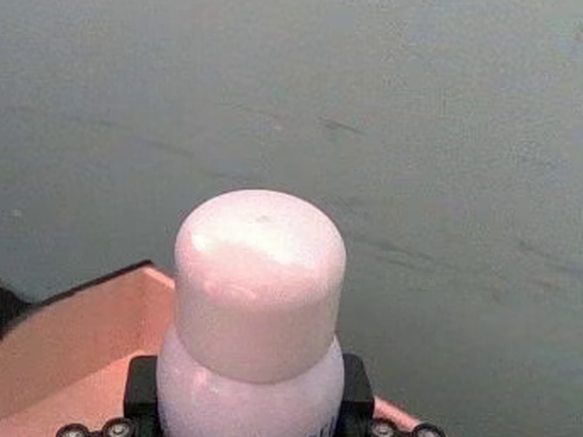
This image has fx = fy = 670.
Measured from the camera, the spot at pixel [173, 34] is 0.40 m away.
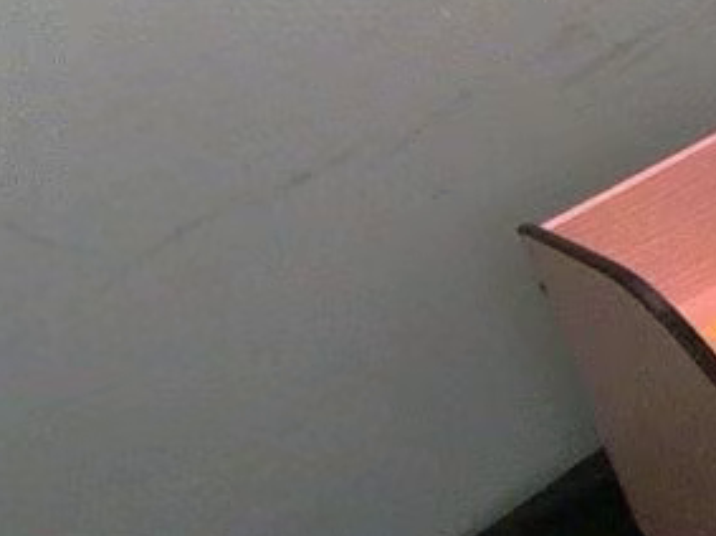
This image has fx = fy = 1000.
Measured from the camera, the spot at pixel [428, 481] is 0.48 m away.
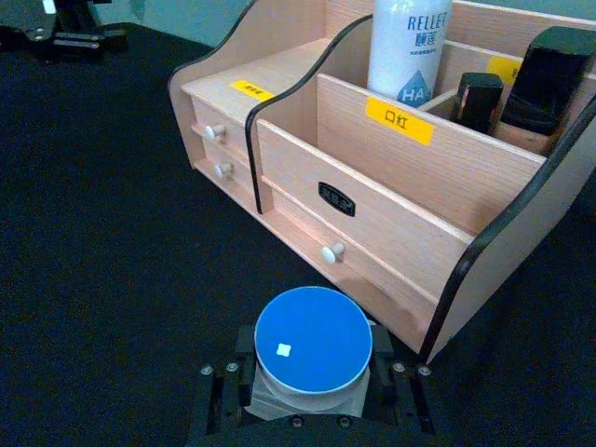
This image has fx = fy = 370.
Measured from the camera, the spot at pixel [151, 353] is 0.23 m away.
